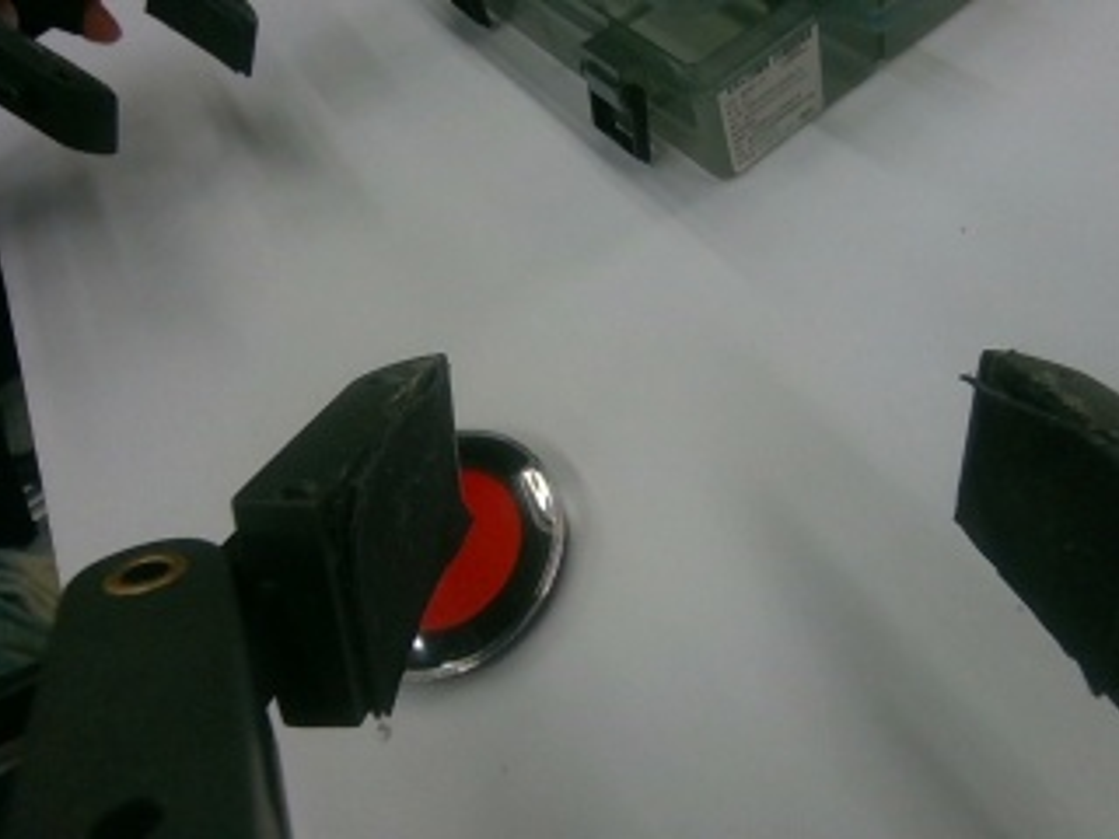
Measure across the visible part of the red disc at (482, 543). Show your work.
True size ≈ 3.4 cm
Endpoints: (461, 622), (499, 481)
Apparent size = √((499 - 461)² + (622 - 481)²) = 146 px
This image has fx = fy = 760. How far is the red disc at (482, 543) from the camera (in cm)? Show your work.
Distance = focal length × true size / apparent size = 760 × 3.4 / 146 = 17.7 cm
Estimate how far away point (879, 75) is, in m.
0.23
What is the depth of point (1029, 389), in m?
0.09
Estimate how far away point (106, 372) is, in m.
0.26
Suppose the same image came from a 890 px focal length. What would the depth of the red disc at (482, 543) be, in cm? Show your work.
Distance = focal length × true size / apparent size = 890 × 3.4 / 146 = 20.7 cm
